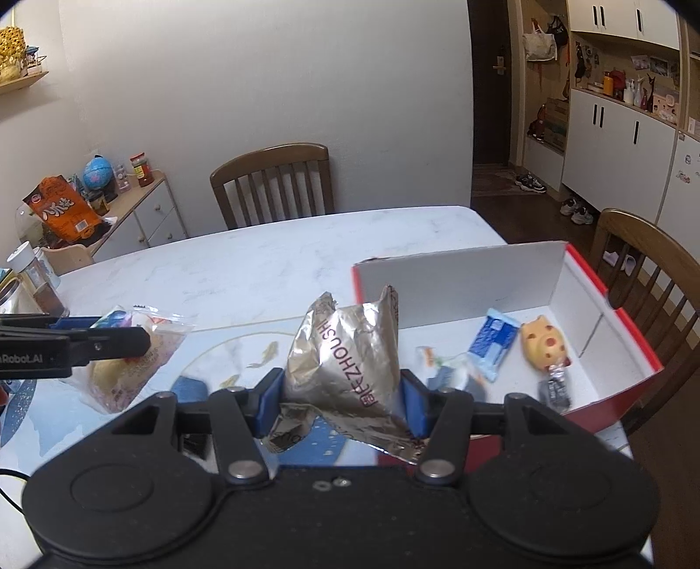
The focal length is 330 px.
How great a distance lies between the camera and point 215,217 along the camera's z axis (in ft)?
4.325

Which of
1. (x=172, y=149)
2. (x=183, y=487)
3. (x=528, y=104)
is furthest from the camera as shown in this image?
(x=528, y=104)

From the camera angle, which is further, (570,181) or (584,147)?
(570,181)

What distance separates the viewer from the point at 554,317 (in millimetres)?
388

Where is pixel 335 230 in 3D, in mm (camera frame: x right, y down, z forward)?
(-15, -136, 630)

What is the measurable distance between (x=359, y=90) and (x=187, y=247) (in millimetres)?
847

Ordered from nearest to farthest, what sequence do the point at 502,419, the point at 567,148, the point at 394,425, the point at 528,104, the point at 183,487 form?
the point at 183,487 < the point at 502,419 < the point at 394,425 < the point at 567,148 < the point at 528,104

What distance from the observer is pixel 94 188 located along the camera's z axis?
990 mm

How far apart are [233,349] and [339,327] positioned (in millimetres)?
337

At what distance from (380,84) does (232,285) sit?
37.76 inches

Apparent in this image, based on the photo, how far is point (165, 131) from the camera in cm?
103.4

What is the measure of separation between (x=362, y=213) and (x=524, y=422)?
63.8cm

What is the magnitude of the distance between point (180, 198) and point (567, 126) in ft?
8.607

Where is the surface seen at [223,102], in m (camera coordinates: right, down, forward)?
(-0.447, -0.737, 1.000)

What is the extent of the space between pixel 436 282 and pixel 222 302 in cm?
33.7

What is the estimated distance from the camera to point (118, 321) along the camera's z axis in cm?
17.1

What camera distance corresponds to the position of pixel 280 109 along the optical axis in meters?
1.048

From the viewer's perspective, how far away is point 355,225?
636mm

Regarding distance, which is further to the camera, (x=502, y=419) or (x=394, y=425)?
(x=394, y=425)

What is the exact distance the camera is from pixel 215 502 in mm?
45

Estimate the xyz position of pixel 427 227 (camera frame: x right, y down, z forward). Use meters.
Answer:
(0.162, -0.137, 0.599)

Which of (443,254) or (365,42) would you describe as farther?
(365,42)

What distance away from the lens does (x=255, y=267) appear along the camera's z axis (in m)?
0.569
